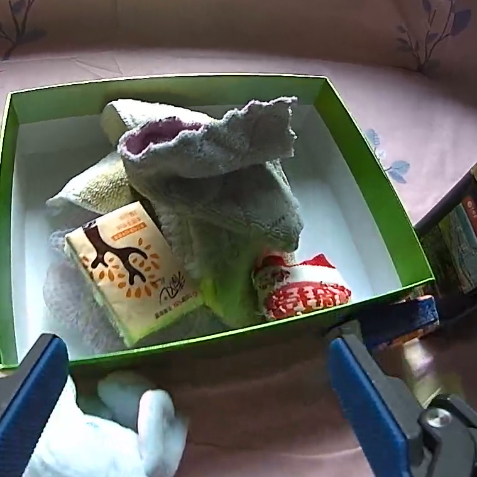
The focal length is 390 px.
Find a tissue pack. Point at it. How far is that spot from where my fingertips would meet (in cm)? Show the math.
Where the fingertips would meet: pixel (201, 337), depth ≈ 13.1 cm
Tissue pack: pixel (132, 267), depth ≈ 21.0 cm
Forward = object depth - fingertip depth = 21.0 - 13.1 = 7.9 cm
Right of the fingertips ≈ -3.8 cm
Down from the fingertips ≈ -1.8 cm
Distance = √(forward² + right² + down²) = √(7.9² + (-3.8)² + (-1.8)²) = 8.9 cm
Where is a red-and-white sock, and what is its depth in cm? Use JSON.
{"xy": [302, 287], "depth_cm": 23.1}
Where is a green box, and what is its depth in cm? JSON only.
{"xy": [378, 196], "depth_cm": 27.3}
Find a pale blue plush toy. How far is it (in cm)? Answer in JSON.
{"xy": [99, 454], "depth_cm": 13.4}
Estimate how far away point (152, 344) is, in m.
0.207
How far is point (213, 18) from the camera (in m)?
0.429
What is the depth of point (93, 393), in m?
0.200
